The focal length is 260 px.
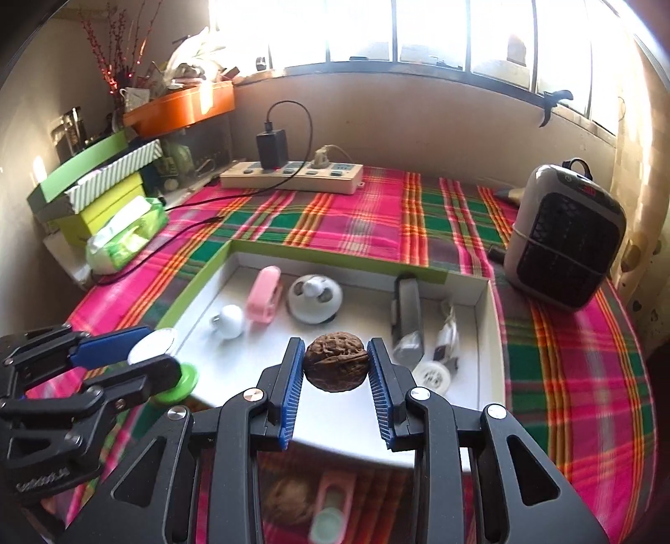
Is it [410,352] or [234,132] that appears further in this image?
[234,132]

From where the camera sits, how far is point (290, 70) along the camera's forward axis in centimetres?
41.2

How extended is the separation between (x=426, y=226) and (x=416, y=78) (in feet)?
1.018

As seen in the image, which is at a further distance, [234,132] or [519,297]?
[234,132]

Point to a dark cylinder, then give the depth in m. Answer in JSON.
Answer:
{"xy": [405, 320], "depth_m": 0.172}

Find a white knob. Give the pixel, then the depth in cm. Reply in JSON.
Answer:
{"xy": [229, 321], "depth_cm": 18.3}

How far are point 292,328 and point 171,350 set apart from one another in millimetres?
105

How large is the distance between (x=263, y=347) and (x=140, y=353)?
0.322 feet

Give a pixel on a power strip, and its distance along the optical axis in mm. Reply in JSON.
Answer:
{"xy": [314, 183], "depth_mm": 380}

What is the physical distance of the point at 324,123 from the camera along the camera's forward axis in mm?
470

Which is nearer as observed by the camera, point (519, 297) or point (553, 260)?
point (553, 260)

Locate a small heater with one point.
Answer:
(563, 239)

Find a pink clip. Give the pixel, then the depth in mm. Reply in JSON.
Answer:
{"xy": [264, 295], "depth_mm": 199}

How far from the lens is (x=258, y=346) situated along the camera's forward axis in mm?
190

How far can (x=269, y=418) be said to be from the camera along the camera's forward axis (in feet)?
0.238

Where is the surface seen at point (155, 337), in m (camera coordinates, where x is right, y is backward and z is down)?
(-0.096, -0.113, 0.031)

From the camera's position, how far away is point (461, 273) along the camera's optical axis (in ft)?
0.622

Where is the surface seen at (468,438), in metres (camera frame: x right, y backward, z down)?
(0.043, -0.063, 0.050)

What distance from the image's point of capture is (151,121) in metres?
0.356

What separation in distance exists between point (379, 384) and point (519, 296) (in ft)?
0.710

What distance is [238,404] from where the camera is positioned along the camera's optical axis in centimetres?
7.3

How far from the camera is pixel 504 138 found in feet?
1.159

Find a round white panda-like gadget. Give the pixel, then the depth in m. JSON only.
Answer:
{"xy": [315, 298], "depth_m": 0.200}
